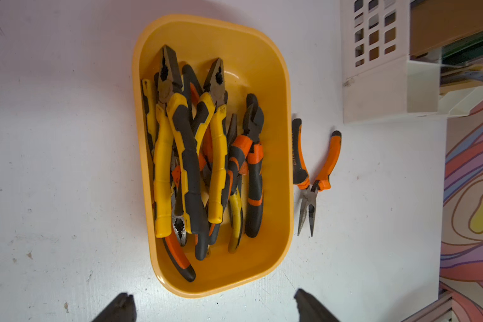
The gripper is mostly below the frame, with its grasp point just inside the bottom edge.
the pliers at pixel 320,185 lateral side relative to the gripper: Right
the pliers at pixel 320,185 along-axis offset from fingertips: 9 inches
